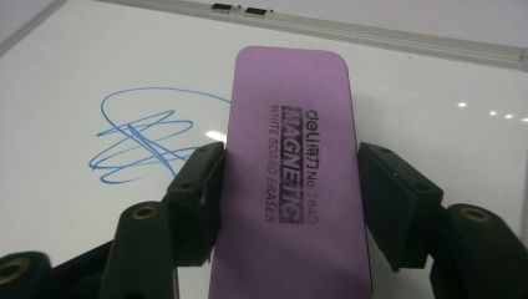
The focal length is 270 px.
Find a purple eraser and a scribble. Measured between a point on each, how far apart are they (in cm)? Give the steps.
Purple eraser: at (292, 253), depth: about 7.8 cm
Scribble: at (146, 147), depth: about 17.8 cm
Difference in the image plane: about 9.1 cm
Depth difference = 17.8 - 7.8 = 10.0 cm
Total distance = sqrt(difference in the image plane^2 + depth difference^2) = sqrt(9.1^2 + 10.0^2) = 13.5 cm
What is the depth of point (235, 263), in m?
0.078
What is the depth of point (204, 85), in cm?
19.5
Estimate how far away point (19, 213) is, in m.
0.172
